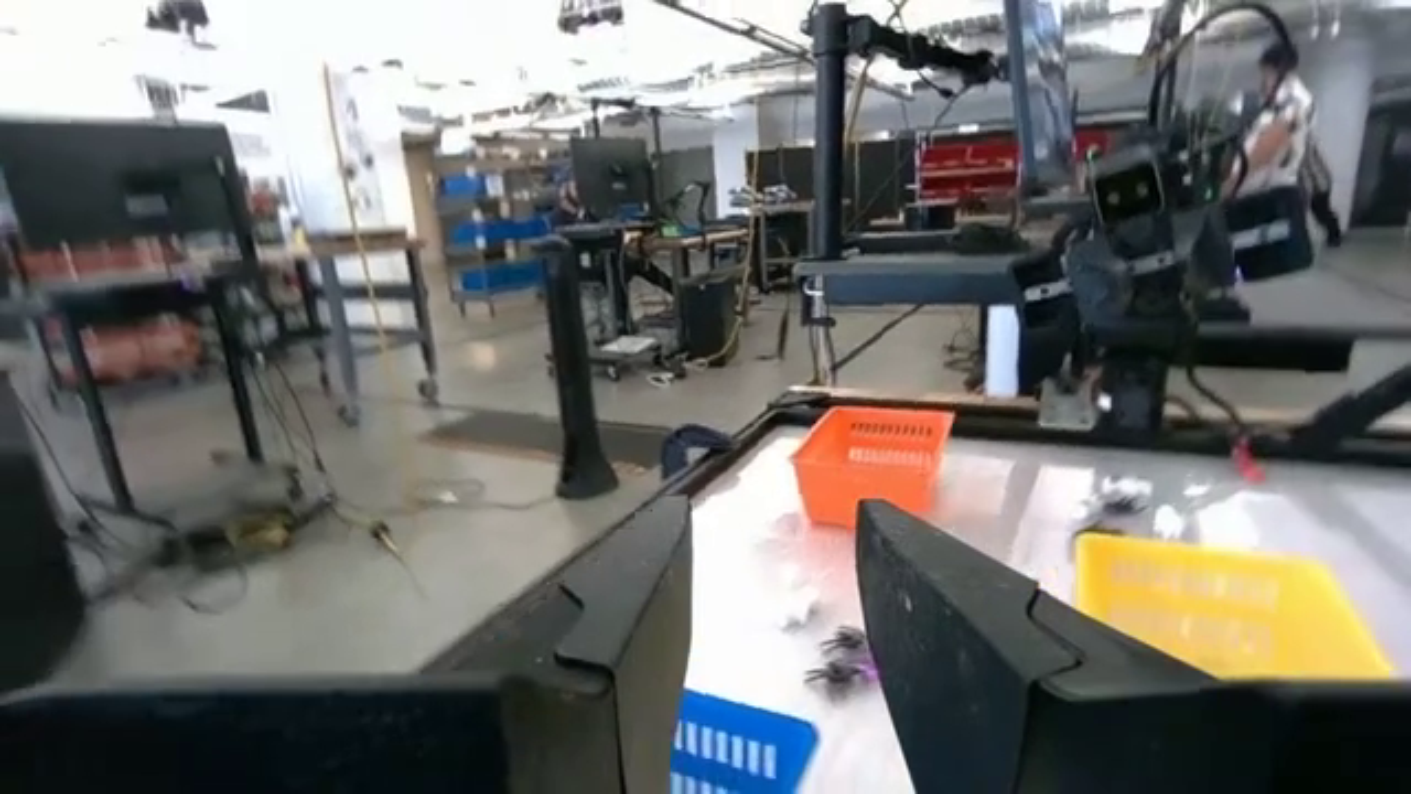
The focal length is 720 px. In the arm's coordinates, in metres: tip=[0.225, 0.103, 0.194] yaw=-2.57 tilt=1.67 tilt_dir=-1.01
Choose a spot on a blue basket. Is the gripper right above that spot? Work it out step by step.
Blue basket: at (741, 748)
Where the gripper would land: below the image
Error right in the image ≈ -0.011 m
Error up in the image ≈ 0.142 m
Image right, in the arm's axes = (cos(yaw), sin(yaw)) = (cos(-2.57), sin(-2.57)) = (-0.841, -0.541)
Image up, in the arm's axes = (-sin(yaw), cos(yaw)) = (0.541, -0.841)
Move = error right × image right + error up × image up = -0.011 × (-0.841, -0.541) + 0.142 × (0.541, -0.841) = (0.086, -0.113) m
Goal = tip + move = (0.225, 0.103) + (0.086, -0.113) = (0.311, -0.010) m
Length of the move = √(0.086² + (-0.113)²) = 0.142 m
Lined up (within 0.02 m)? 0.142 ≥ 0.02, so no
